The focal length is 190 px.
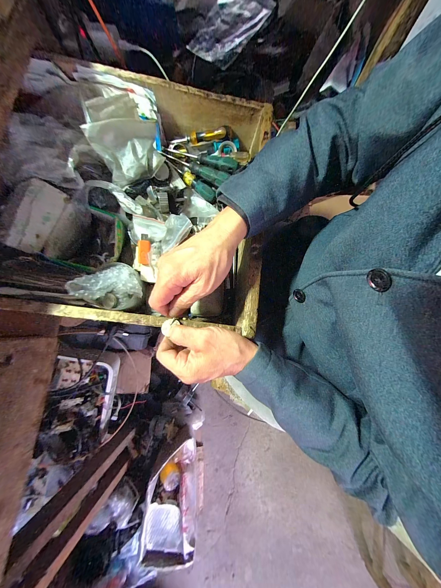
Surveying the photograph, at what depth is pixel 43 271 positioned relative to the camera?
0.937ft

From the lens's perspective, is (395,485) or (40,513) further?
(40,513)

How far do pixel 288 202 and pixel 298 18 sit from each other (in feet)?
2.128

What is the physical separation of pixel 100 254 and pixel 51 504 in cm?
60.5

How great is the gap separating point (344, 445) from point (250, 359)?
14.6 cm

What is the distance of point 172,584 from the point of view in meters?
0.758

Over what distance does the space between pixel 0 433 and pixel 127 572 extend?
989 millimetres

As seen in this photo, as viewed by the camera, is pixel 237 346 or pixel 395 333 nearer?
pixel 395 333

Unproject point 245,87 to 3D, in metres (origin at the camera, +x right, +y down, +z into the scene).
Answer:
(0.075, -0.620, 0.586)

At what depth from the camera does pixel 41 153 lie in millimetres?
275

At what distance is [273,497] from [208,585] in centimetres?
39.2

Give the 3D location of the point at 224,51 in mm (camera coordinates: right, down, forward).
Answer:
(12, -655, 527)

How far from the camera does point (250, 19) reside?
20.71 inches

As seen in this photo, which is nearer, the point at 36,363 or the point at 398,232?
the point at 398,232

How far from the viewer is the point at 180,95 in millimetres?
327

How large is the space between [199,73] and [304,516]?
1.613 meters

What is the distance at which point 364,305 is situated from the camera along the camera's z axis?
0.188m

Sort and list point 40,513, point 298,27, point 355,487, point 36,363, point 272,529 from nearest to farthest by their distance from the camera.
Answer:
point 355,487 < point 36,363 < point 40,513 < point 298,27 < point 272,529

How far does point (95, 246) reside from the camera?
360mm

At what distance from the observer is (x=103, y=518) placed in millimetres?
681

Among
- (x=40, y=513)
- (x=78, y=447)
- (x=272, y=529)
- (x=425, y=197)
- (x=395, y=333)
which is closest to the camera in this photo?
(x=425, y=197)

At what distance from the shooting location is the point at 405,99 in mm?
191

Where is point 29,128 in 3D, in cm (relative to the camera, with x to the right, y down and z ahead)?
(-27.1, -23.5, 27.7)
